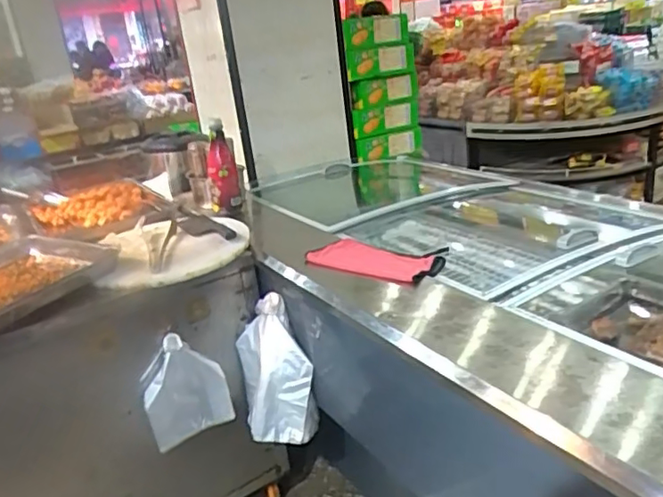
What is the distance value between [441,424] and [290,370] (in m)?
0.372

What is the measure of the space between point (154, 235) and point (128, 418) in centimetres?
48.1

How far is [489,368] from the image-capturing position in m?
0.922

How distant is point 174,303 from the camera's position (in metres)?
1.389

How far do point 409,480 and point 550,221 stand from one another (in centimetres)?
107.1

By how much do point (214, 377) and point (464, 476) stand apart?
625 mm

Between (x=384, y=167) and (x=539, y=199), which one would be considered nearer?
(x=539, y=199)

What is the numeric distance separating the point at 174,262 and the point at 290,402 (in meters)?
0.443

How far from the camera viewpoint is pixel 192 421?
1.436 m

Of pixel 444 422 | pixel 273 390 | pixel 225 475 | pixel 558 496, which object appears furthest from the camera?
pixel 225 475

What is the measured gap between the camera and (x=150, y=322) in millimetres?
1378

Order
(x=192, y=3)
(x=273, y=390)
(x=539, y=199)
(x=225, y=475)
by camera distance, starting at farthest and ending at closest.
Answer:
(x=192, y=3) → (x=539, y=199) → (x=225, y=475) → (x=273, y=390)

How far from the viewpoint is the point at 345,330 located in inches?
54.31

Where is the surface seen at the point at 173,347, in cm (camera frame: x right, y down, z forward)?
(-37.3, 23.4, 140.3)

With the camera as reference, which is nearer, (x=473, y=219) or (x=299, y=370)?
(x=299, y=370)

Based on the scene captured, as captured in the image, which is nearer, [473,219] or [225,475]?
[225,475]

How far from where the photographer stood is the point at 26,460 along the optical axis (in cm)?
135.2

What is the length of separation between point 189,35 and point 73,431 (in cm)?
155.0

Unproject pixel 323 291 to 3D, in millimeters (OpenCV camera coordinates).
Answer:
(-16, 89, 1225)

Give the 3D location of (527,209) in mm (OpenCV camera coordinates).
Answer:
(668, -132, 2035)

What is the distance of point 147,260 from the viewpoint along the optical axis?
150.9 cm

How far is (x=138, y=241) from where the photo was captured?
1.600 m

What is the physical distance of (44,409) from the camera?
1.347 metres
